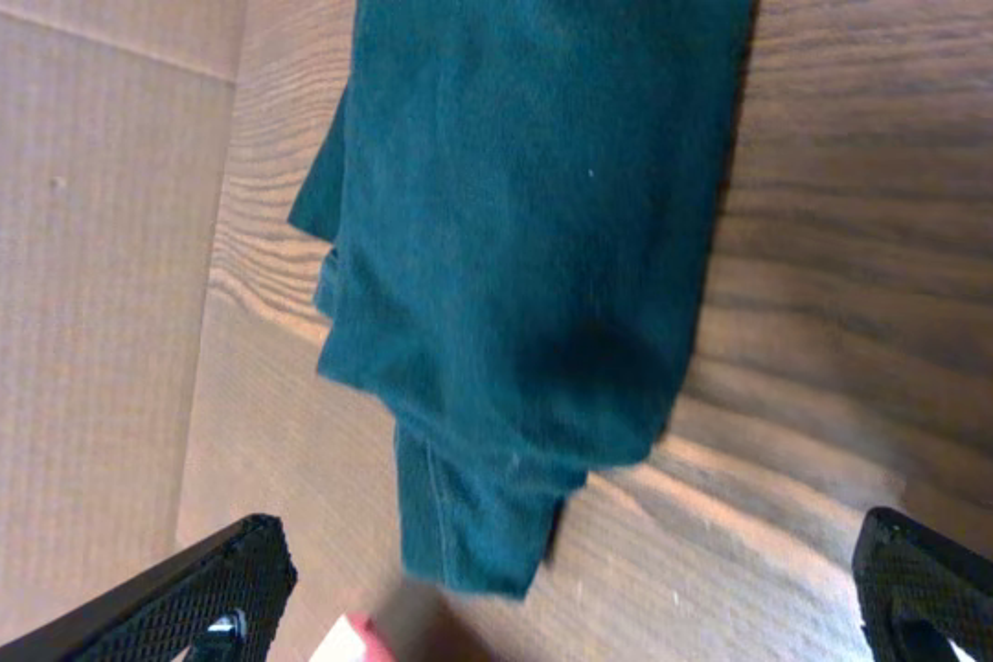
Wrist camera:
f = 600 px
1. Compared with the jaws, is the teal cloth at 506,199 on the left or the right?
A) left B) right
A)
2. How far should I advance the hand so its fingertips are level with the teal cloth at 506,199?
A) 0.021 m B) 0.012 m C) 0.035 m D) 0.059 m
D)
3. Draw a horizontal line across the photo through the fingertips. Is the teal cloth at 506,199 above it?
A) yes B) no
A)
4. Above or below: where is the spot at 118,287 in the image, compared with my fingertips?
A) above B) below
A)
